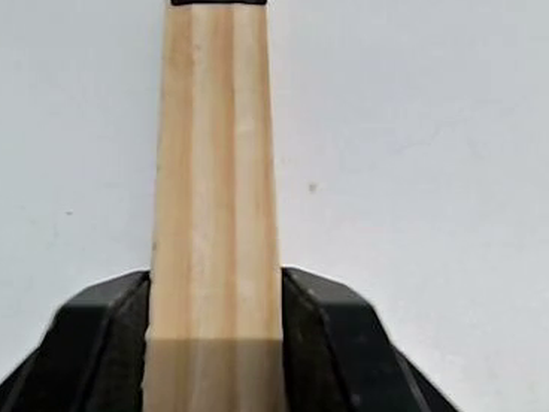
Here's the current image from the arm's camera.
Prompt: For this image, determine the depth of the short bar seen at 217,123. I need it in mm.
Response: That's 105 mm.

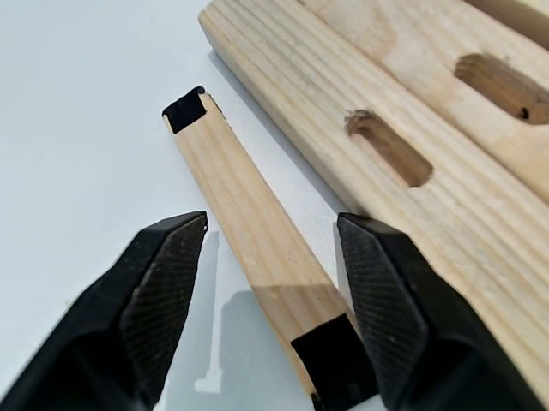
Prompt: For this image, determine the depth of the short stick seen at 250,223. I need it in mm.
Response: That's 108 mm.

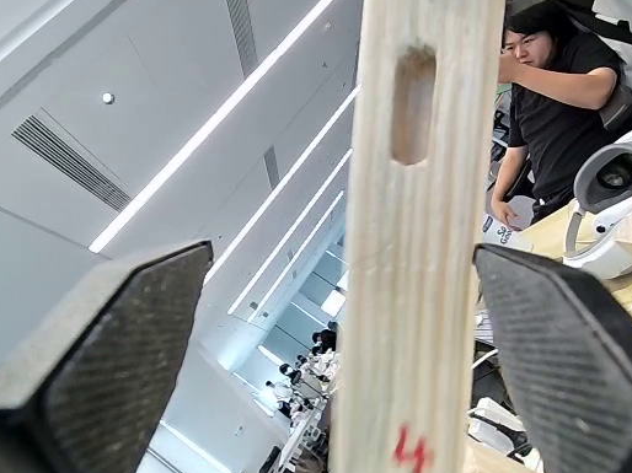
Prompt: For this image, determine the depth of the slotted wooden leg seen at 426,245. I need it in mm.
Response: That's 100 mm.

